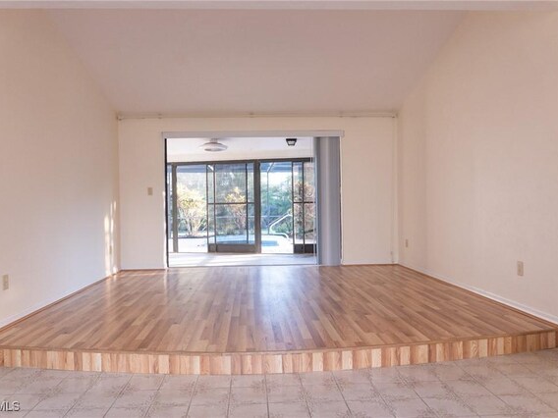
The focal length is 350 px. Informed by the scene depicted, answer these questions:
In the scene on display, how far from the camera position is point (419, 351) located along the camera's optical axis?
2.36 meters

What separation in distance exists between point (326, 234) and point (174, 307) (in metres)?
2.85

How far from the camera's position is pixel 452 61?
3.93 metres

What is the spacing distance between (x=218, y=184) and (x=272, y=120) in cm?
350

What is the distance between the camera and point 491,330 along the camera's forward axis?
260 cm

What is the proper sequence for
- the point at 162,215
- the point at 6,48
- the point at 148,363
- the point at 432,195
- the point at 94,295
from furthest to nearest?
1. the point at 162,215
2. the point at 432,195
3. the point at 94,295
4. the point at 6,48
5. the point at 148,363

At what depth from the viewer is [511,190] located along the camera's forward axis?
3089 millimetres

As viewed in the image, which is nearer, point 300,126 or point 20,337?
point 20,337

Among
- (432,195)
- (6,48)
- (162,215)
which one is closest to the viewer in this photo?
(6,48)

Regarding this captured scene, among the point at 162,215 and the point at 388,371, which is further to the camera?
the point at 162,215

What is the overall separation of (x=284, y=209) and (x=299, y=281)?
3.98 metres

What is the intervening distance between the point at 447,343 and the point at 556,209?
1315mm

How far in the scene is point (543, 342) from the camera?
259 cm

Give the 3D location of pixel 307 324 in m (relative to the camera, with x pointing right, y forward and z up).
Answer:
(0.22, 2.73, -0.90)

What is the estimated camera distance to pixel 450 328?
104 inches

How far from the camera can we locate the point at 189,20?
140 inches

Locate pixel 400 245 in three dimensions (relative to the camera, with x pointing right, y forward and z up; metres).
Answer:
(1.82, 5.33, -0.56)

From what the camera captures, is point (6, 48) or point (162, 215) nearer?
point (6, 48)

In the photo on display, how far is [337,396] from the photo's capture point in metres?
1.96

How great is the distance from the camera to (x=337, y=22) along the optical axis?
145 inches

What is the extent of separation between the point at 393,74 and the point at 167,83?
288 cm

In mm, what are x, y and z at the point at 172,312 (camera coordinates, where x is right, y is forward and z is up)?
(-948, 3062, -919)

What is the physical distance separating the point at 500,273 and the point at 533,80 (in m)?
1.65
